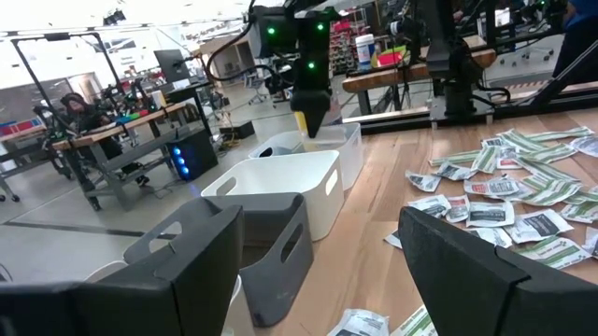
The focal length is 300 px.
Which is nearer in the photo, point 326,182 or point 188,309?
point 188,309

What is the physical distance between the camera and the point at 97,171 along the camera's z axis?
3.270m

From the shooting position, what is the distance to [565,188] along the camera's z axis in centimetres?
37.6

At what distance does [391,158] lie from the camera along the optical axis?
1.988 ft

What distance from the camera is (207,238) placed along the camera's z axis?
7.7cm

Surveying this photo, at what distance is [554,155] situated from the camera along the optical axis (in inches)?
17.92

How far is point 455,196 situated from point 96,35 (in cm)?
431.3

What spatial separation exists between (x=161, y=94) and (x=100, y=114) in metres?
0.655

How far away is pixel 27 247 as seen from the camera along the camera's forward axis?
2911 mm

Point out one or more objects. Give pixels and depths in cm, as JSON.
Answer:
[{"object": "person", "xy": [74, 105], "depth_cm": 305.4}]

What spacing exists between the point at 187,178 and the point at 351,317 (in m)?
3.476

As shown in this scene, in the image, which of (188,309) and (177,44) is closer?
(188,309)

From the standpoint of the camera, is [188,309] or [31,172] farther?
[31,172]

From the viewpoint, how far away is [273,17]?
450mm

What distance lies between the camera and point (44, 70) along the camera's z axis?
3.383 metres

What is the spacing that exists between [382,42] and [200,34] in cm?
412.7

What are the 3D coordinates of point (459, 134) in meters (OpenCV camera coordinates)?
(0.329, -0.075, 0.625)

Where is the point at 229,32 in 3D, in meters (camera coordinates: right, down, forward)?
(-1.278, -2.486, 5.394)
